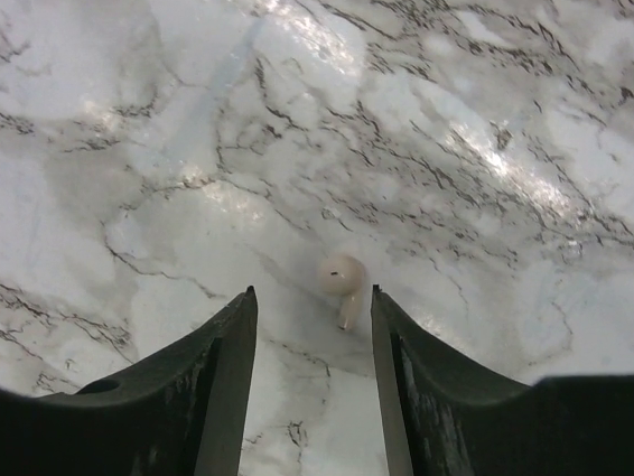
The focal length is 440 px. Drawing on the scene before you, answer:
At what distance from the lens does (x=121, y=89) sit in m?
0.169

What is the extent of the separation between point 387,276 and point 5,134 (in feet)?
0.539

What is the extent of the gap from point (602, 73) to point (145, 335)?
206mm

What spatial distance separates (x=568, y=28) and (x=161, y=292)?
0.184 metres

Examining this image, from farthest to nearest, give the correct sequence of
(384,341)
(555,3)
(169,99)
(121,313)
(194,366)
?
(121,313) > (169,99) > (555,3) > (384,341) > (194,366)

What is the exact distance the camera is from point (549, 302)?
0.169 m

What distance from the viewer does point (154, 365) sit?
0.086 meters

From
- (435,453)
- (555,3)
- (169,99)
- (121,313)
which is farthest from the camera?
(121,313)

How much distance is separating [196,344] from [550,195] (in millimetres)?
134

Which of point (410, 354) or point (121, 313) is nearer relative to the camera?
point (410, 354)

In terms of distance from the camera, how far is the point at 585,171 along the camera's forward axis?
15.6 centimetres

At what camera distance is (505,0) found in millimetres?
146

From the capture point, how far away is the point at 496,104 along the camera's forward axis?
0.154 meters

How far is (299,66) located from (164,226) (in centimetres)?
8.3

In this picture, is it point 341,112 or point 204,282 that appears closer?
point 341,112

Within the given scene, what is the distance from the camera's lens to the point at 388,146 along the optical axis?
6.39 inches

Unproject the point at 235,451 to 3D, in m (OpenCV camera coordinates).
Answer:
(-0.022, 0.057, 0.117)

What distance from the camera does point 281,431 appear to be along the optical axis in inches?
7.84

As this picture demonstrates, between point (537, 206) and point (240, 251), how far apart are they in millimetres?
116

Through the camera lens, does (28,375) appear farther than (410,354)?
Yes

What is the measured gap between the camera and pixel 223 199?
0.175m

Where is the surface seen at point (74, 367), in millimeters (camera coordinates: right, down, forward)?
(-112, 60, 204)

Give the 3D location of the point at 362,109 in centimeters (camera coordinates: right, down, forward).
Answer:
(1.7, -4.7, 16.0)
